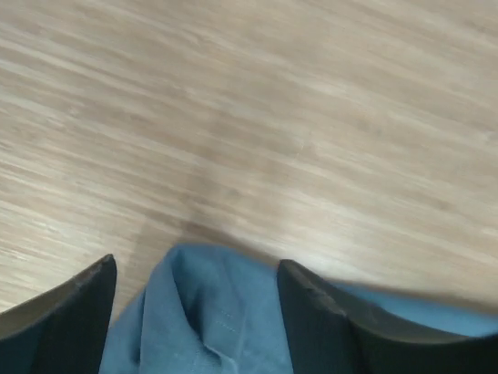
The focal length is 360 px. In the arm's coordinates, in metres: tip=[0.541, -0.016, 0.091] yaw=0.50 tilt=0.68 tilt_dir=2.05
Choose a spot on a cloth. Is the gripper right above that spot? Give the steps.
Cloth: pixel (198, 365)
Spot straight below the gripper: (197, 227)
Error right in the image ≈ 0.000 m
Error up in the image ≈ -0.065 m
Image right, in the arm's axes = (cos(yaw), sin(yaw)) = (cos(0.50), sin(0.50)) = (0.878, 0.479)
Image up, in the arm's axes = (-sin(yaw), cos(yaw)) = (-0.479, 0.878)
Move = error right * image right + error up * image up = 0.000 * (0.878, 0.479) + (-0.065) * (-0.479, 0.878) = (0.031, -0.057) m
Goal = tip + move = (0.541, -0.016) + (0.031, -0.057) = (0.572, -0.073) m
Length of the move = sqrt(0.031^2 + (-0.057)^2) = 0.065 m
Lined up (within 0.02 m)? 0.065 >= 0.02, so no
